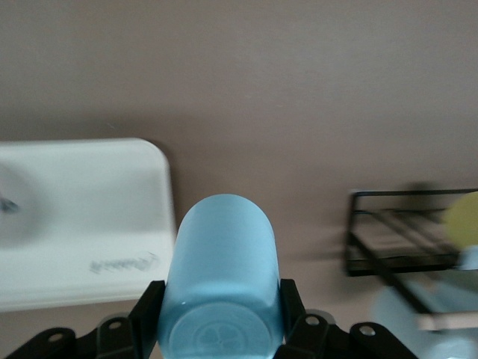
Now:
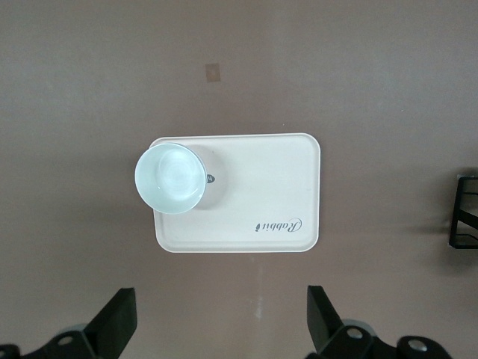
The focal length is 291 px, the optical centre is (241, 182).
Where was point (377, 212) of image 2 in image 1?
hidden
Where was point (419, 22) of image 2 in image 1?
out of view
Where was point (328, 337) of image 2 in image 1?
on the gripper
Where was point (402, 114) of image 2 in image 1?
[279, 111]
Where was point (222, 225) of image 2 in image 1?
[42, 267]
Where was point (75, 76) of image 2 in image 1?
out of view
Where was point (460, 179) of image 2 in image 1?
[353, 195]
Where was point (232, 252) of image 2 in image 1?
[65, 300]
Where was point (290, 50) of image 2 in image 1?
[105, 9]
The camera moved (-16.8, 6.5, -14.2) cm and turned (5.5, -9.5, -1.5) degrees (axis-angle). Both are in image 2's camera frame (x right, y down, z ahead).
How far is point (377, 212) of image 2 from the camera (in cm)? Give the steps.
Match in image 1: hidden, so can't triangulate
Depth by eye ≈ 53.1 cm
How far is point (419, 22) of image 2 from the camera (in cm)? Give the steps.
Match in image 1: out of view, so can't triangulate
Depth by eye ≈ 45.8 cm
